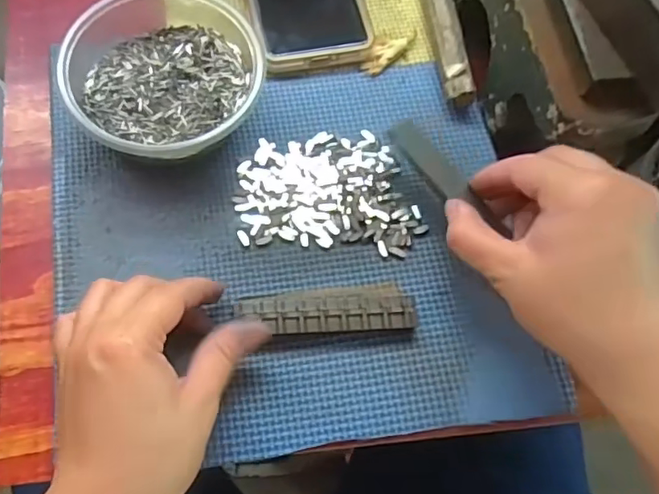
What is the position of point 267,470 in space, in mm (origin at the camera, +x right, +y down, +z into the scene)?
(-115, 401, 971)

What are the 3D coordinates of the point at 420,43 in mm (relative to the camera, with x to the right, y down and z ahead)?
(57, -137, 404)

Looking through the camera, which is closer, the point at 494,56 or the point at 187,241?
the point at 187,241

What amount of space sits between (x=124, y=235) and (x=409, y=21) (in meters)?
0.246

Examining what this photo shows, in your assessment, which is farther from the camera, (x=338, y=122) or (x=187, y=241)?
(x=338, y=122)

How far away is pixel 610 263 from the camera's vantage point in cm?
26.1

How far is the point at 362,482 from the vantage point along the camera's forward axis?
46.9 cm

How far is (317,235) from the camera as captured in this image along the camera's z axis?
0.331 metres

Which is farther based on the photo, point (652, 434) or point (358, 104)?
point (358, 104)

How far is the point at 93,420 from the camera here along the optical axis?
0.214m

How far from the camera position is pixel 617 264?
261mm

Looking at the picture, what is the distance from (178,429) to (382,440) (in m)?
0.119

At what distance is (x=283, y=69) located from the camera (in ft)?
1.222

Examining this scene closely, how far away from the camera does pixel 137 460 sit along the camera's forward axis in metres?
0.213

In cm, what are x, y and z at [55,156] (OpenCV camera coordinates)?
(-17.0, -5.7, 32.4)

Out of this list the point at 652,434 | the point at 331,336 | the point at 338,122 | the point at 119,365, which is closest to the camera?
the point at 119,365

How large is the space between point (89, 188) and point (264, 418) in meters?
0.171

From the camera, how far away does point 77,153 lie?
0.327 metres

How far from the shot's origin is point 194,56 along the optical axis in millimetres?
337

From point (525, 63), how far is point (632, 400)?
0.185 metres

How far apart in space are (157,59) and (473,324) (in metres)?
0.242

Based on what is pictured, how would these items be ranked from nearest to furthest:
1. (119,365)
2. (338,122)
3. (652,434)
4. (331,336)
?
(119,365) → (652,434) → (331,336) → (338,122)

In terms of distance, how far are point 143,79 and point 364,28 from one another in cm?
15.4
